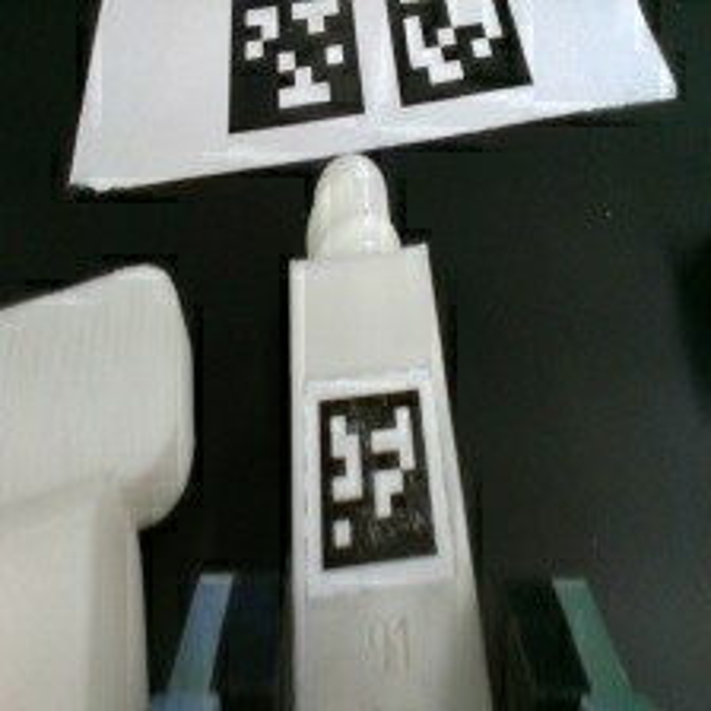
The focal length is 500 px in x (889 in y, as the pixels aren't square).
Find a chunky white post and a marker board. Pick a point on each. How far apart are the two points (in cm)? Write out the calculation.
Chunky white post: at (376, 350), depth ≈ 9.1 cm
Marker board: at (350, 80), depth ≈ 18.5 cm
Offset across the image ≈ 5.6 cm
Depth offset = 18.5 - 9.1 = 9.4 cm
Distance = √(offset across the image² + depth offset²) = √(5.6² + 9.4²) = 10.9 cm
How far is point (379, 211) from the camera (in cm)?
11.2
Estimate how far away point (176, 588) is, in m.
0.12
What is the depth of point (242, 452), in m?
0.13
